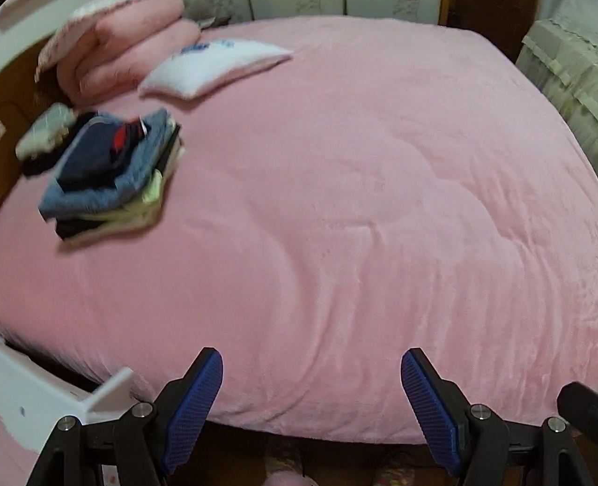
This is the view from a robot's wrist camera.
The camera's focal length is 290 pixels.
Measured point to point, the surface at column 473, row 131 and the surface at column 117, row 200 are 0.752m apart.
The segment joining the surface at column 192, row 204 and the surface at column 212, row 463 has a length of 0.795m.
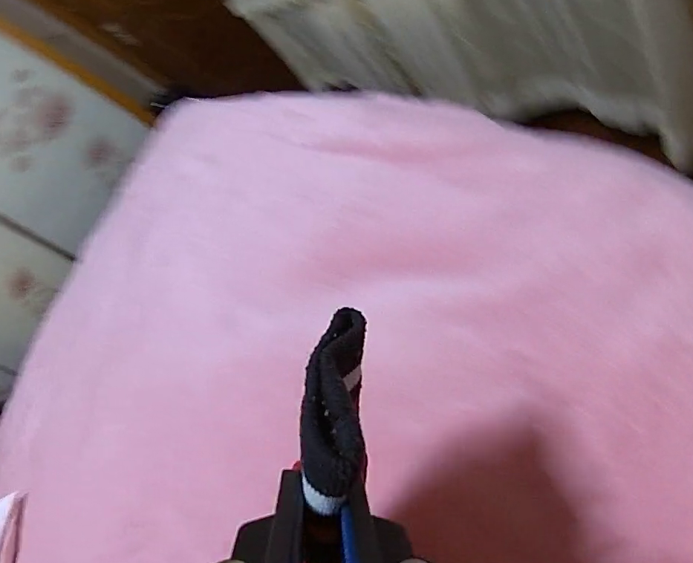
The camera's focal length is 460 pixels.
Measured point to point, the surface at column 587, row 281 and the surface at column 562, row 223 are 0.042m apart.
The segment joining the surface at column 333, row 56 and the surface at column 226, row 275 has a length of 1.207m.
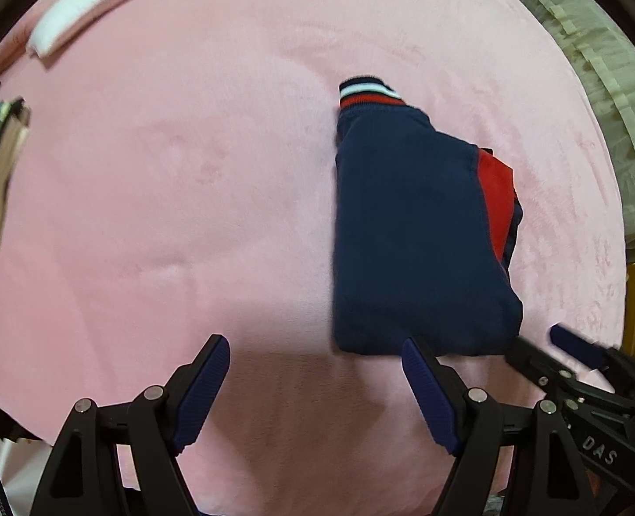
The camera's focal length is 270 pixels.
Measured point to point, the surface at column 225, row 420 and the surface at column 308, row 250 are 0.147m apart.
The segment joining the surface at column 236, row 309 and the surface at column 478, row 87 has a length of 0.368m.
